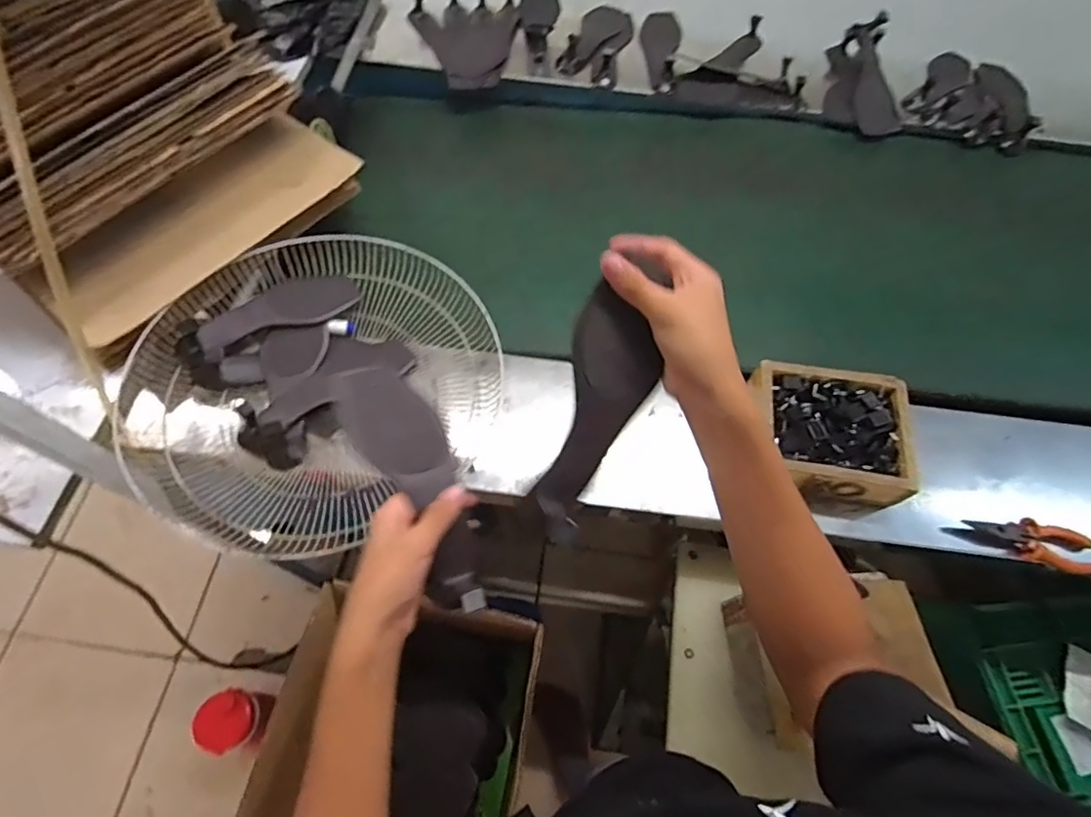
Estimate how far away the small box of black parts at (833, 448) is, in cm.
72.5
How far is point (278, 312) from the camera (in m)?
0.748
